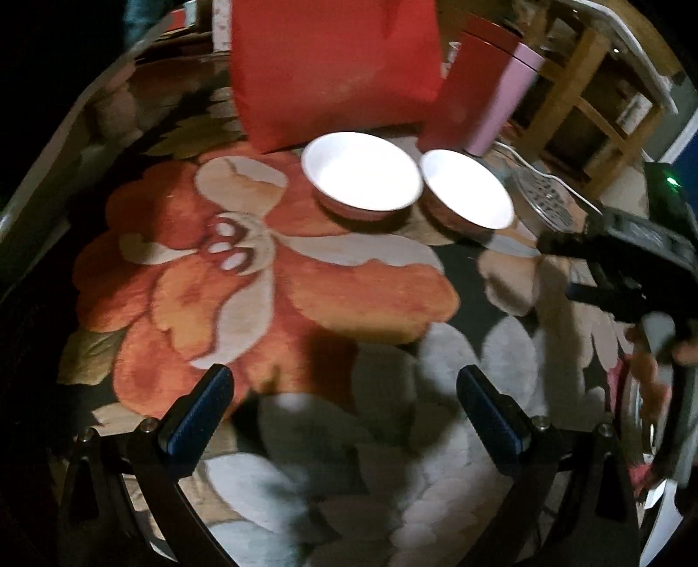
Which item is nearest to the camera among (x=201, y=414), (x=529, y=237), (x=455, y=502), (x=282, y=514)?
(x=201, y=414)

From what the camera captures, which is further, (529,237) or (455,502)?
(529,237)

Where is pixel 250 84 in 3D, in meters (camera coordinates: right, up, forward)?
(-0.096, 0.202, 0.192)

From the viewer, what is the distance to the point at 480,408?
87 mm

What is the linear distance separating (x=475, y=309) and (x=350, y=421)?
0.527 feet

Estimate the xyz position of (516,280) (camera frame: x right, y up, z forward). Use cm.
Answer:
(20.1, 1.3, 27.6)

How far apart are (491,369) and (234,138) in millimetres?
399

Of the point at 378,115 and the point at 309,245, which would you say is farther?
the point at 378,115

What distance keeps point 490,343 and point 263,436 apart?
0.217 m

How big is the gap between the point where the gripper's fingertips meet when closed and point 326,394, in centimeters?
7.4

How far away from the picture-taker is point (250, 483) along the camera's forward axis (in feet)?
0.488

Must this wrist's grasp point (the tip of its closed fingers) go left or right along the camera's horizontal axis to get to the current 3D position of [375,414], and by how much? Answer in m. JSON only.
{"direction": "right", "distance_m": 0.021}

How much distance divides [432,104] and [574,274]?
0.334m

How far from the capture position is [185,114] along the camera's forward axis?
0.986ft

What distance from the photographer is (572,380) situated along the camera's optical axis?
23.5 centimetres

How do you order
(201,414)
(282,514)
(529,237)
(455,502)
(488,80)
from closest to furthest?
1. (201,414)
2. (282,514)
3. (455,502)
4. (488,80)
5. (529,237)

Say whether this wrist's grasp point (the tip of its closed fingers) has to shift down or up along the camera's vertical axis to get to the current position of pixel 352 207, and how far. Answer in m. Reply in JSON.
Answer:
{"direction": "up", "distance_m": 0.102}

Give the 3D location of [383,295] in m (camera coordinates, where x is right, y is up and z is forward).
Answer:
(0.030, -0.004, 0.233)

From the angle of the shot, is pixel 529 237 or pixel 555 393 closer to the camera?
pixel 555 393

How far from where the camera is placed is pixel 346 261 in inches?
9.44

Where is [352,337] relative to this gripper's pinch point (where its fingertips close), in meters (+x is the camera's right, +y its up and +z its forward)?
(0.004, -0.002, 0.081)

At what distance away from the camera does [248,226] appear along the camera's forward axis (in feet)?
0.772

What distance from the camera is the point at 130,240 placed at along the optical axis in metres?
0.202

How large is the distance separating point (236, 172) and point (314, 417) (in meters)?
0.259

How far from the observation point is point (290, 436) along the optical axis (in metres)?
0.171

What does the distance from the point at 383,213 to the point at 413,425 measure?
175 mm

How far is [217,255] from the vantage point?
21.7 centimetres
